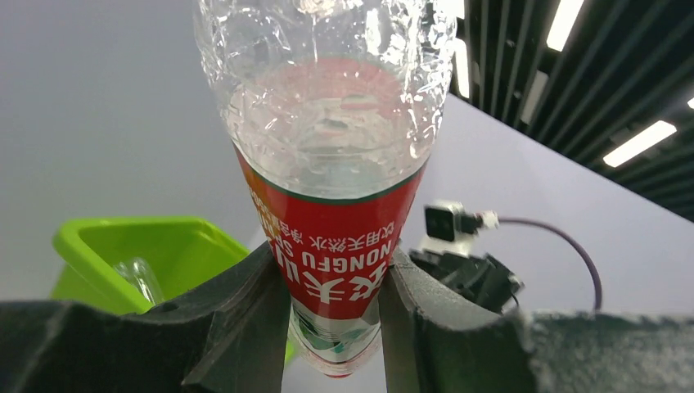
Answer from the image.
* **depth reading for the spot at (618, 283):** 31.2 inches
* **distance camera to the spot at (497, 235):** 34.1 inches
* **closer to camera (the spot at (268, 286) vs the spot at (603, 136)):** the spot at (268, 286)
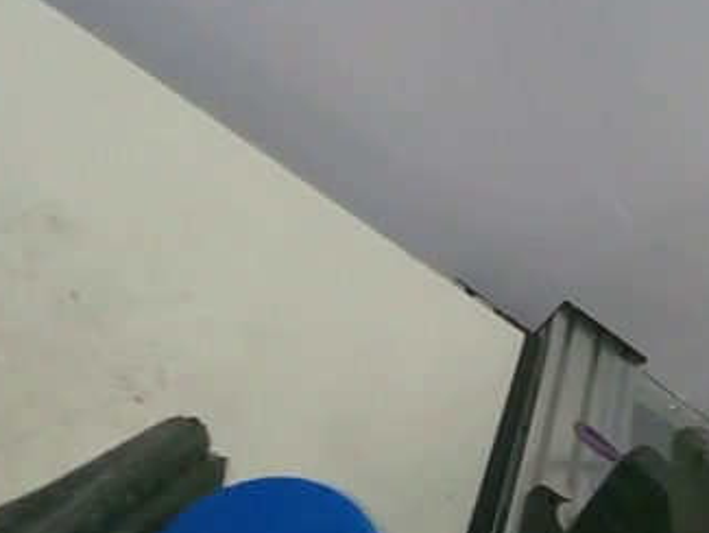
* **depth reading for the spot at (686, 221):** 28.8 inches
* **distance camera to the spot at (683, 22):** 25.7 inches
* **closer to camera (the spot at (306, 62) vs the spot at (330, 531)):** the spot at (330, 531)
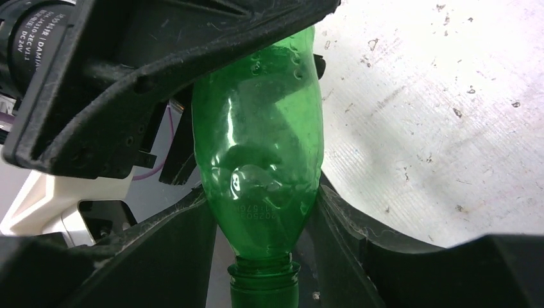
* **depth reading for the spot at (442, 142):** 11.2 inches
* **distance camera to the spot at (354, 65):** 13.4 inches
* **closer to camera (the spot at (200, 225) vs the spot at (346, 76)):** the spot at (200, 225)
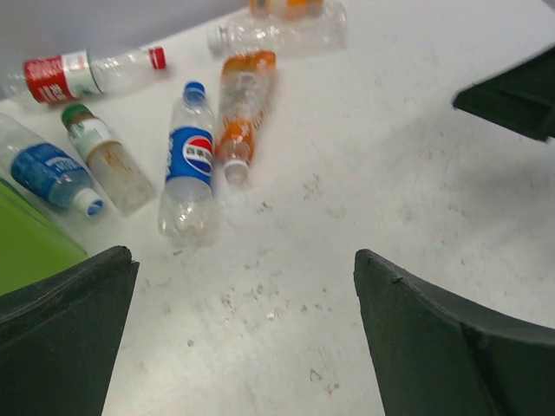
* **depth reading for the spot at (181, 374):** 15.9 inches
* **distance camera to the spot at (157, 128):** 21.0 inches
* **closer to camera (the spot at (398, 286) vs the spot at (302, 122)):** the spot at (398, 286)
